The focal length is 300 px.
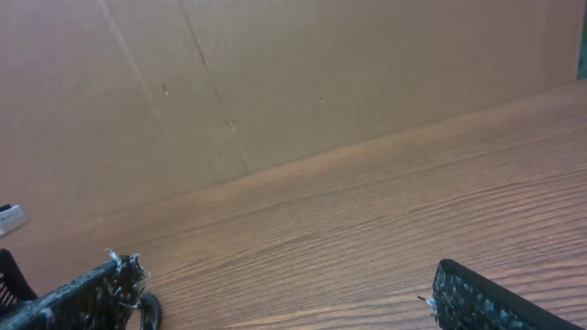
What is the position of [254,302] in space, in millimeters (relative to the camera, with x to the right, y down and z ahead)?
(-41, 157, 337)

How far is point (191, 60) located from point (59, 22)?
24.7 centimetres

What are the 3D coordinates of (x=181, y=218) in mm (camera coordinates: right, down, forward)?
(-214, 107, 579)

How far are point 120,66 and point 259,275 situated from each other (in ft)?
1.593

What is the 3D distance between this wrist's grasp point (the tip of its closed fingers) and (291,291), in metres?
0.263

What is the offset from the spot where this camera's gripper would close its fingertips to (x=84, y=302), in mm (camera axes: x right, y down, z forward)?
(-48, -2, -26)

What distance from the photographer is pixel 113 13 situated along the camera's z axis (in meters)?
0.538

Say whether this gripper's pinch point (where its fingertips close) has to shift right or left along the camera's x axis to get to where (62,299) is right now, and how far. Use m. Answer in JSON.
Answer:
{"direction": "left", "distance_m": 0.051}

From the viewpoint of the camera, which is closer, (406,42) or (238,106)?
(406,42)

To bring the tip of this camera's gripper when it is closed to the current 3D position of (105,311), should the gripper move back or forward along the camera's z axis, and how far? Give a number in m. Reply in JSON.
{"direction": "back", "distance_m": 0.019}

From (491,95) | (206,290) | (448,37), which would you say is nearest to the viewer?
(206,290)

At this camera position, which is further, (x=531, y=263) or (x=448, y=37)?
(x=448, y=37)

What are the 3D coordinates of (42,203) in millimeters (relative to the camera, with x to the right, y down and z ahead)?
(-603, 98, 715)

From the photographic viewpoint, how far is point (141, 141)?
0.641 m

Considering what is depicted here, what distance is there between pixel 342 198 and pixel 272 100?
0.827 feet

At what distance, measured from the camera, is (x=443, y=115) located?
59.5 cm

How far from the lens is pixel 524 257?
280mm

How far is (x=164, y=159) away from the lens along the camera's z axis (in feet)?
2.156

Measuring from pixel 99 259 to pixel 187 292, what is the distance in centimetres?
26.0

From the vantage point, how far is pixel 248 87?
587mm

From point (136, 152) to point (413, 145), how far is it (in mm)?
574

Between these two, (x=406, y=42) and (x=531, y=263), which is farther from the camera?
(x=406, y=42)

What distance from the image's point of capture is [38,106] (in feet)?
2.008

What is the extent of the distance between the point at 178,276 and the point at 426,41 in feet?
1.877

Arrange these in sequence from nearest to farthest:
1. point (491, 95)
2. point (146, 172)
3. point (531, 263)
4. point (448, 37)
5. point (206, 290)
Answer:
point (531, 263) → point (206, 290) → point (448, 37) → point (491, 95) → point (146, 172)

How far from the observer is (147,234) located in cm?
56.5

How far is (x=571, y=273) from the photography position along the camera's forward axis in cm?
25.3
